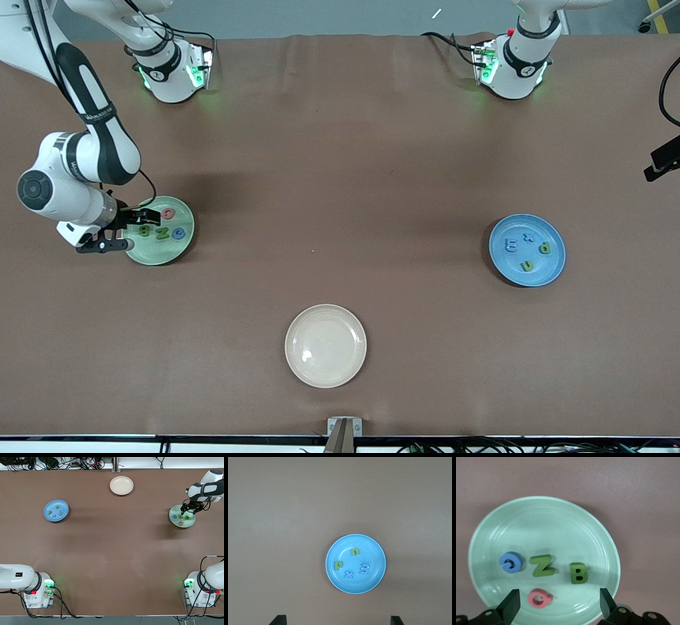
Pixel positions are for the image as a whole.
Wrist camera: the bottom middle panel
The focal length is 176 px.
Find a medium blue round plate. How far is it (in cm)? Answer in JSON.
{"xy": [377, 577], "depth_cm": 59.4}
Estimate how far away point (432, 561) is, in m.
0.621
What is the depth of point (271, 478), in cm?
55.7
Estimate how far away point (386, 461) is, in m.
0.571
